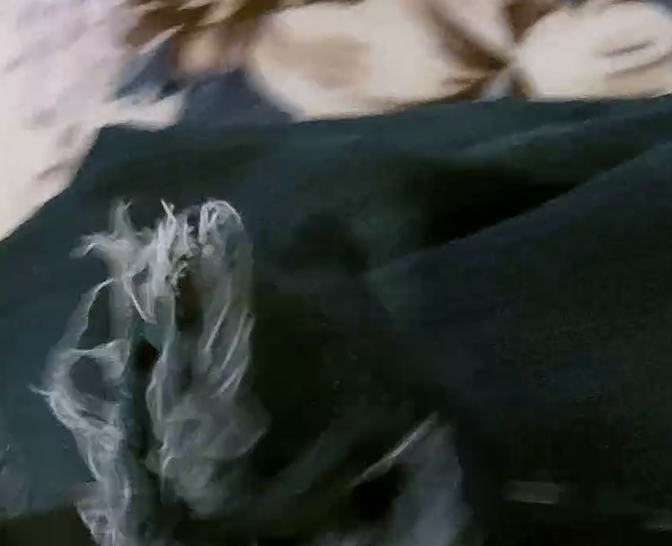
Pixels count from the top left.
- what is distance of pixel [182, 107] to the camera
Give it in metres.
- 0.140 m
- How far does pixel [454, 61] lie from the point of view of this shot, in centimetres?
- 11.7 cm
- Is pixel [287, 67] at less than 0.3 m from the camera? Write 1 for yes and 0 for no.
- 1
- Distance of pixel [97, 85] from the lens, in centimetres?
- 15.4 cm
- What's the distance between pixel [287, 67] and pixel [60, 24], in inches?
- 5.1 in
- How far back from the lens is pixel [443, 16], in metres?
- 0.120 m
